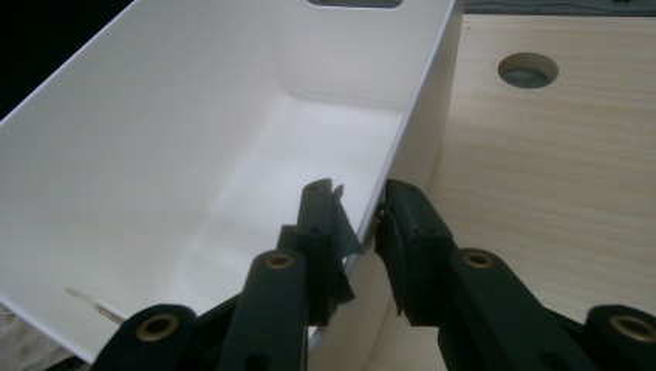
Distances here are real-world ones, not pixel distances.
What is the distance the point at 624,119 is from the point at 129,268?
0.38 meters

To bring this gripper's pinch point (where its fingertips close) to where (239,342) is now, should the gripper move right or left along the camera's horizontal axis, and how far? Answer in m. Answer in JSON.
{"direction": "left", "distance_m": 0.022}

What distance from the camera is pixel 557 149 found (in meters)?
0.26

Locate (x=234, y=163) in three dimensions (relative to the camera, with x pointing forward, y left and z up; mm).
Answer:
(293, 81, 19)

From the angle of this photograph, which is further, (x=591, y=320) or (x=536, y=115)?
(x=536, y=115)

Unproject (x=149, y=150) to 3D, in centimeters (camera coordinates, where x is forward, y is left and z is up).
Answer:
(23.1, 12.3, 2.4)

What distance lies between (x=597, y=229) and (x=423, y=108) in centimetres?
16.6

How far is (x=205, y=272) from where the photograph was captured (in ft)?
0.82

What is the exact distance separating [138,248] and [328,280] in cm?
20.9

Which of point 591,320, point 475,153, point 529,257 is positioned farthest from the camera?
point 475,153

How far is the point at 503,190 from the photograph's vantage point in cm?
24.8

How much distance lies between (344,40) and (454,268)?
250 millimetres

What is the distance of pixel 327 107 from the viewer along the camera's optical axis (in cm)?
31.8

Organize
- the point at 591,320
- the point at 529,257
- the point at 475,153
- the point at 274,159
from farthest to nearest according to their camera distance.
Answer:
the point at 274,159 → the point at 475,153 → the point at 529,257 → the point at 591,320

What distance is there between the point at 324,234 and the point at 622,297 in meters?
0.22

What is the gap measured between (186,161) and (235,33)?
113 mm

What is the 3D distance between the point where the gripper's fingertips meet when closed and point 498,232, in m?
0.17

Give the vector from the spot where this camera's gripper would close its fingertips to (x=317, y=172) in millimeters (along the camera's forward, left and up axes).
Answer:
(169, 17, 17)

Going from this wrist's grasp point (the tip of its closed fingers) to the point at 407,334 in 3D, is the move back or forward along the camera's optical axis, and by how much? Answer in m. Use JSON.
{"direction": "forward", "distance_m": 0.095}

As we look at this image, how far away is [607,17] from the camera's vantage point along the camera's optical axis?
31.9cm

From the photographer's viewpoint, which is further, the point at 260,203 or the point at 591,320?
the point at 260,203

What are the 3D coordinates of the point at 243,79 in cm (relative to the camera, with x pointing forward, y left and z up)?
(28.7, 7.1, 9.0)

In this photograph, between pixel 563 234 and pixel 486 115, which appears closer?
pixel 563 234

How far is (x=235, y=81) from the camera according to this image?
0.28 m

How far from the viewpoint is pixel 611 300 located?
19.9 cm

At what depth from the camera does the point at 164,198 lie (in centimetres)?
24.7

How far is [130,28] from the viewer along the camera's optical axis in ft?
0.68
